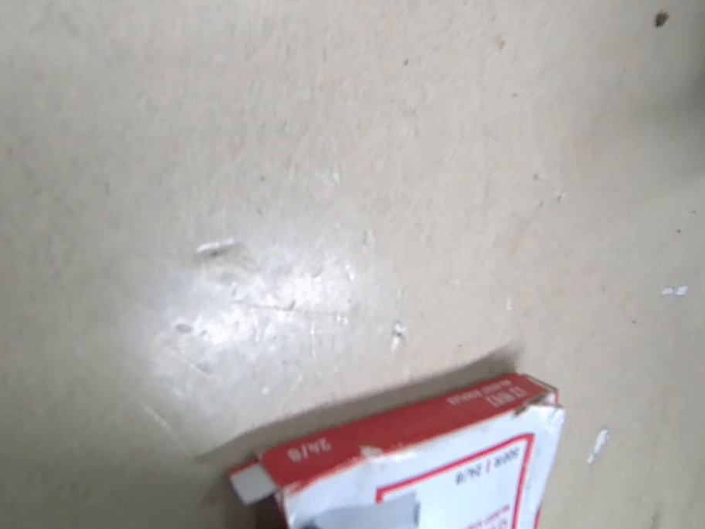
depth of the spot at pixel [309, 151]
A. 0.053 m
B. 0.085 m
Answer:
B. 0.085 m
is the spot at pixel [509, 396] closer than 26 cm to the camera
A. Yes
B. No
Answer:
A. Yes
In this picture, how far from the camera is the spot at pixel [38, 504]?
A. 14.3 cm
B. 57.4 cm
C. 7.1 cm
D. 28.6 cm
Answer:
C. 7.1 cm
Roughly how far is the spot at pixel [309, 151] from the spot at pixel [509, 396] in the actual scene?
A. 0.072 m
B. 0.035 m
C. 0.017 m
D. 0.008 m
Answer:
A. 0.072 m
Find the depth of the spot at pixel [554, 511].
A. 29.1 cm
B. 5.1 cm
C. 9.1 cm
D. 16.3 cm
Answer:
D. 16.3 cm
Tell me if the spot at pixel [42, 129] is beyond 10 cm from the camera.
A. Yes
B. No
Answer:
B. No
